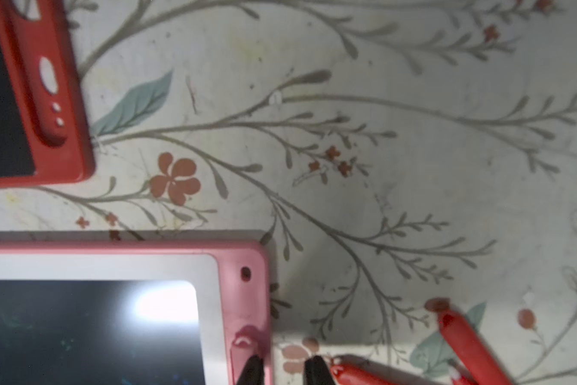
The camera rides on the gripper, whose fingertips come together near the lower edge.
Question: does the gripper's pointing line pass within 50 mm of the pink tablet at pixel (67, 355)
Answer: No

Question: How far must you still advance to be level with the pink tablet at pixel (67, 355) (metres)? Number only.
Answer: 0.007

